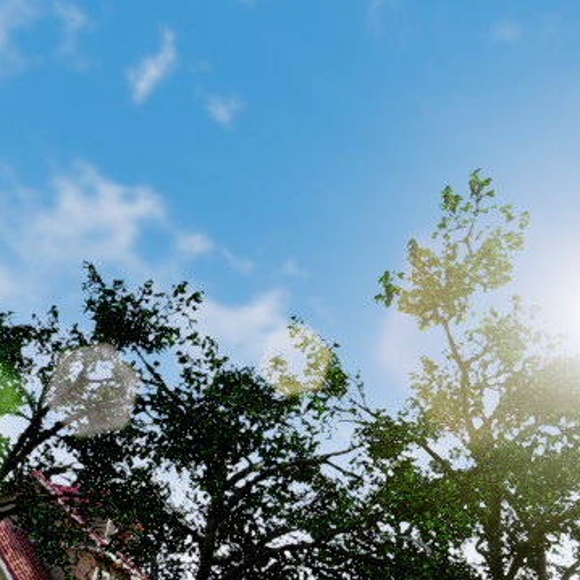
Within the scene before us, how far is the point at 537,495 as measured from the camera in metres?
16.7

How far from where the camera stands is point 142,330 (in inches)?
592

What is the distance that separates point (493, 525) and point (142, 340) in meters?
14.3

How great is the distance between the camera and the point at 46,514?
13830 millimetres

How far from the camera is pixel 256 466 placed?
1507cm

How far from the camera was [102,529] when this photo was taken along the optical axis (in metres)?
22.6

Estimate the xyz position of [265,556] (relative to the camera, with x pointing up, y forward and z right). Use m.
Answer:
(-6.39, 11.41, -0.59)

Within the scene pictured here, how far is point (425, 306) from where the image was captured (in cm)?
1538

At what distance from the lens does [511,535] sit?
25604 millimetres

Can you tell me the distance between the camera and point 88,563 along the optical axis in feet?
69.7

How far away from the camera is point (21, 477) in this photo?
698 inches

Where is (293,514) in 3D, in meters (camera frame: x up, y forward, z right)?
(-9.77, 21.09, 0.07)

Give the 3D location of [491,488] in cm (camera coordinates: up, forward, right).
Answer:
(-750, 1931, 720)
